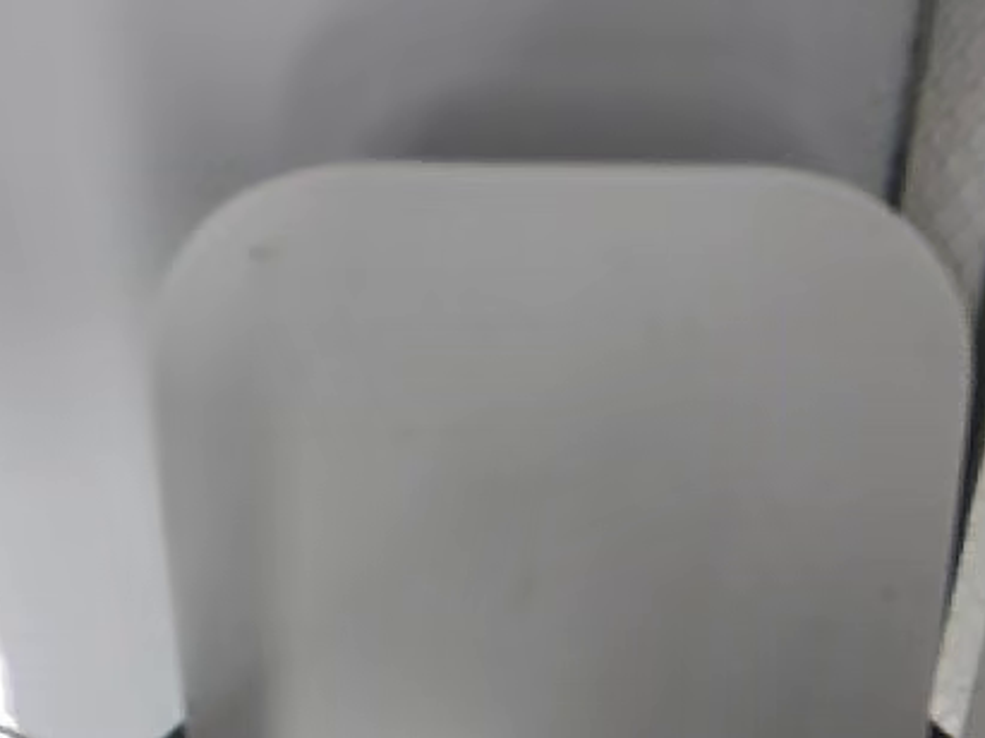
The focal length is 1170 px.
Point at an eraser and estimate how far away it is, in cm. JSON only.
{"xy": [557, 530], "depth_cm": 9.1}
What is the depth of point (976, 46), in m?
0.114
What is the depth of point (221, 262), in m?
0.087
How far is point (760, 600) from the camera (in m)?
0.093
